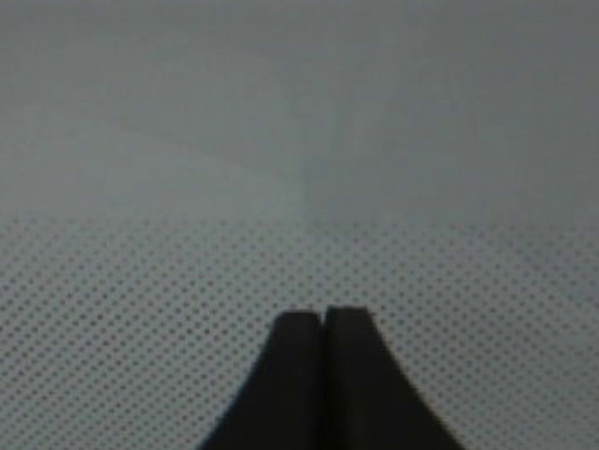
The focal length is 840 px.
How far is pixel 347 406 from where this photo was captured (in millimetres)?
92

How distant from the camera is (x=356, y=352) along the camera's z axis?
4.07 inches

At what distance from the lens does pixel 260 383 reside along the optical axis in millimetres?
97

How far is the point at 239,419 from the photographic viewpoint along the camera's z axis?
90 mm

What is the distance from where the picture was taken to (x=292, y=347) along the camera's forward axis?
0.105 meters

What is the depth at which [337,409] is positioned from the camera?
94 millimetres

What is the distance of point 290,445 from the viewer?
0.085 meters
